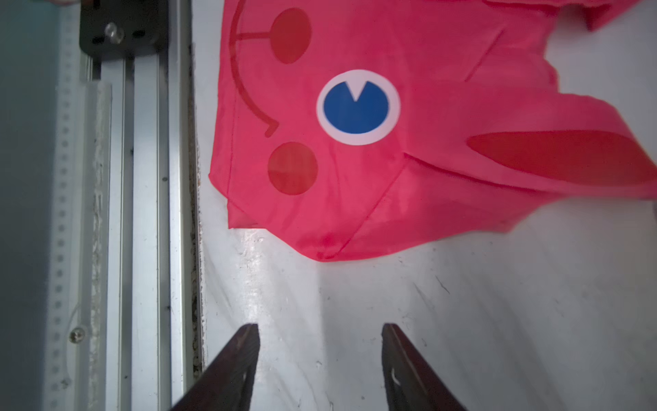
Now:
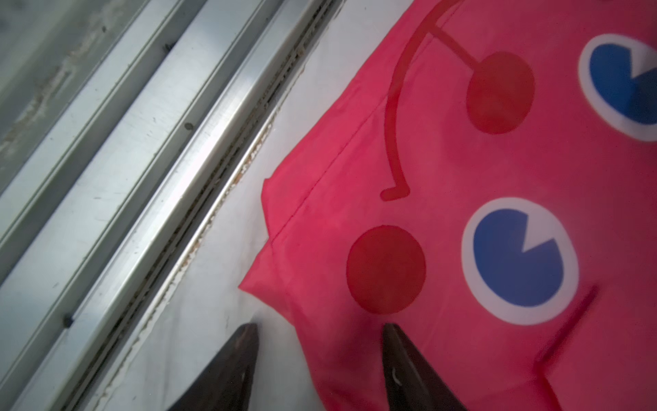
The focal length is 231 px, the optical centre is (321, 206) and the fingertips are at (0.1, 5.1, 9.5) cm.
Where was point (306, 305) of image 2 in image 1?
[264, 213]
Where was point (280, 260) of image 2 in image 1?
[239, 203]
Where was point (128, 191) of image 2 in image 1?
[156, 227]
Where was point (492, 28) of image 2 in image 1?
[267, 8]
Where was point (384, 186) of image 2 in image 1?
[264, 130]
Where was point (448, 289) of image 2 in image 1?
[331, 151]
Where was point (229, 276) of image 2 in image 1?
[223, 229]
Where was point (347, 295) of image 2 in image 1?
[280, 193]
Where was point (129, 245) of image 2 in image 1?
[171, 249]
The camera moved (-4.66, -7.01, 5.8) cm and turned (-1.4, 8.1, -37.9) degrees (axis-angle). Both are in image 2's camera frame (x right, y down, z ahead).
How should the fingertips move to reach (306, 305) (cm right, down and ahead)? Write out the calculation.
Match in image 1: (264, 213)
Lens distortion: small
Corrected for the turn = (264, 213) rotated by (1.4, -8.1, 37.9) degrees = (240, 159)
Disparity in y = 159 − 305 = -146 px
Pixels from centre = 159 − 206 = -47 px
Depth = (focal length × move down − pixels from centre × move ahead) ÷ disparity = (231 × (-7.01) − (-47) × 5.8) ÷ (-146) = (-1619.31 − (-272.6)) ÷ (-146) = -1346.71 ÷ (-146) = 9.2 cm
Right of the camera ≈ -0.6 cm
Down from the camera ≈ 3.7 cm
From the fingertips = (right, down, depth) − fingertips = (-0.6, 3.7, 9.2) − (0.1, 5.1, 9.5) = (-0.7, -1.4, -0.3) cm
Is that point where the fingertips would close? maybe
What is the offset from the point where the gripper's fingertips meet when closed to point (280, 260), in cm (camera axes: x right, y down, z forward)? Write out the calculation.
Match in image 1: (239, 203)
Lens distortion: small
Corrected for the turn = (239, 203) rotated by (1.4, -8.1, 37.9) degrees = (225, 134)
Disparity in y = 134 − 260 = -126 px
Pixels from centre = 134 − 206 = -72 px
Depth = (focal length × move down − pixels from centre × move ahead) ÷ disparity = (231 × (-7.01) − (-72) × 5.8) ÷ (-126) = (-1619.31 − (-417.6)) ÷ (-126) = -1201.71 ÷ (-126) = 9.5 cm
Right of the camera = (x − centre x) × depth ÷ focal length = (280 − 321) × 9.5 ÷ 231 = -1.7 cm
Down from the camera = (y − centre y) × depth ÷ focal length = (260 − 206) × 9.5 ÷ 231 = 2.2 cm
From the fingertips = (right, down, depth) − fingertips = (-1.7, 2.2, 9.5) − (0.1, 5.1, 9.5) = (-1.8, -2.9, 0.0) cm
Is that point where the fingertips would close? no
